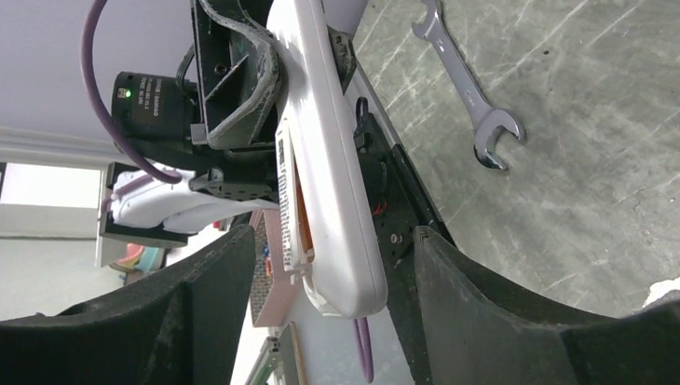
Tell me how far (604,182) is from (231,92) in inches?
8.93

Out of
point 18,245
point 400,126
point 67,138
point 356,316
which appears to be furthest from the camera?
point 18,245

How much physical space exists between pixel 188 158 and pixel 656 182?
1.021 ft

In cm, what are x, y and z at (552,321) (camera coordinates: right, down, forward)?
(3.3, 2.0, 6.2)

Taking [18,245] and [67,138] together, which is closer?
[67,138]

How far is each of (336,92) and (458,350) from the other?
0.099m

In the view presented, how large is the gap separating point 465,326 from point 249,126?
137 mm

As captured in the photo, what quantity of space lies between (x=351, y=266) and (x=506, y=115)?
23.3 centimetres

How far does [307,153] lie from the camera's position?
5.72 inches

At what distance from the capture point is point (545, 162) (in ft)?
0.937

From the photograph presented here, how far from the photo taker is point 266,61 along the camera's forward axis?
0.483ft

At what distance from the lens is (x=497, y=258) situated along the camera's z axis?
319mm

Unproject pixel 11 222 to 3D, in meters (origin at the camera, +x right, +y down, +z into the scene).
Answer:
(-2.311, 0.209, 2.871)

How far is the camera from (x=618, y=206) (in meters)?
0.237

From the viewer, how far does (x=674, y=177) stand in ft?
0.693

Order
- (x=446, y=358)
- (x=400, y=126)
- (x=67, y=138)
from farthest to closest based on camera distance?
(x=67, y=138) > (x=400, y=126) > (x=446, y=358)

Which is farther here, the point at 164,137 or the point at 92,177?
the point at 92,177

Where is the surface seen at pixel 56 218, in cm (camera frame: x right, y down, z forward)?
(-204.5, 18.7, 293.8)

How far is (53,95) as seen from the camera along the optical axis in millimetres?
617

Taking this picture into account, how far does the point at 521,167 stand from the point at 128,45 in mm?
562

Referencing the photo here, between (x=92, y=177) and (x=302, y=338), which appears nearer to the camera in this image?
(x=302, y=338)

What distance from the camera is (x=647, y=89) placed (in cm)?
22.6

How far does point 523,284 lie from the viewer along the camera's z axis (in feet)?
0.967
